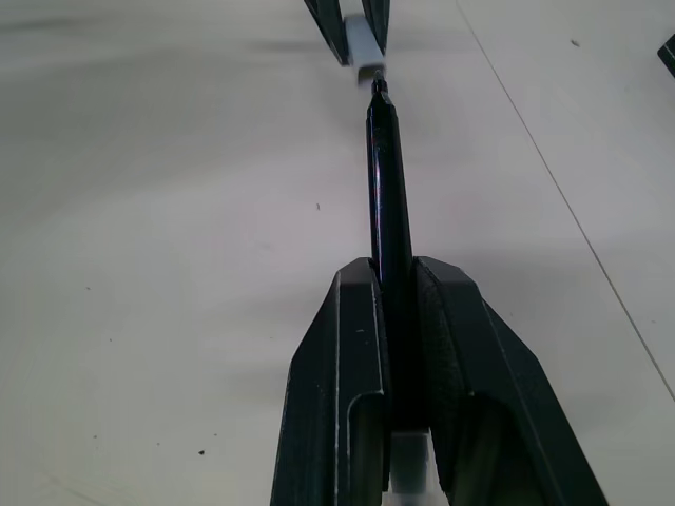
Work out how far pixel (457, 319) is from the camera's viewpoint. 6.6 cm
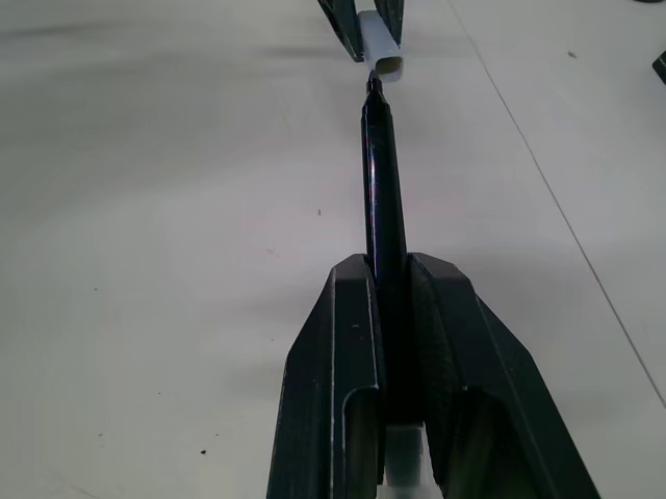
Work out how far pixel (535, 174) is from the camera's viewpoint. 25.4 cm
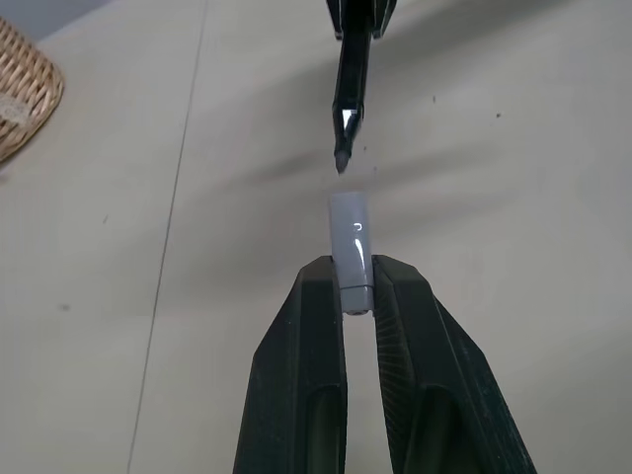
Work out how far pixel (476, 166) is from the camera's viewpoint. 20.8 cm
